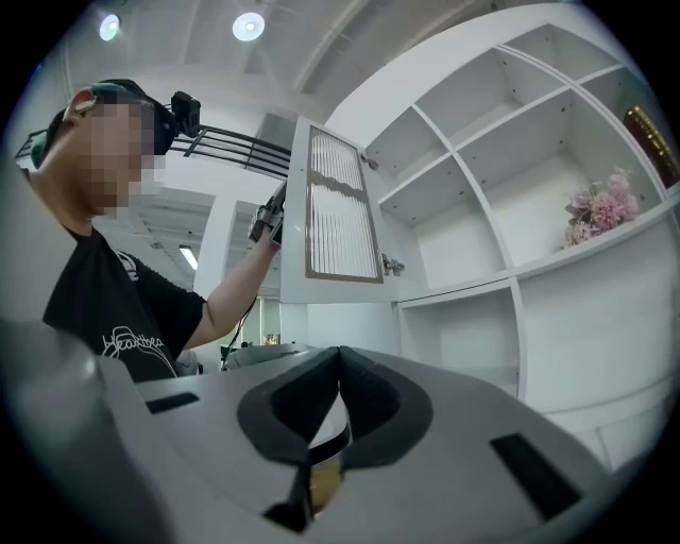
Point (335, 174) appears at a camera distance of 43.2 centimetres.
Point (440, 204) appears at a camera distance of 48.8 centimetres.
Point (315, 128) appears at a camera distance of 46.2 centimetres.
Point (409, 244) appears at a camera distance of 55.0 centimetres.
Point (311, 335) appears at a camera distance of 132.6 centimetres.
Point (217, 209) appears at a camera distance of 122.9 centimetres.
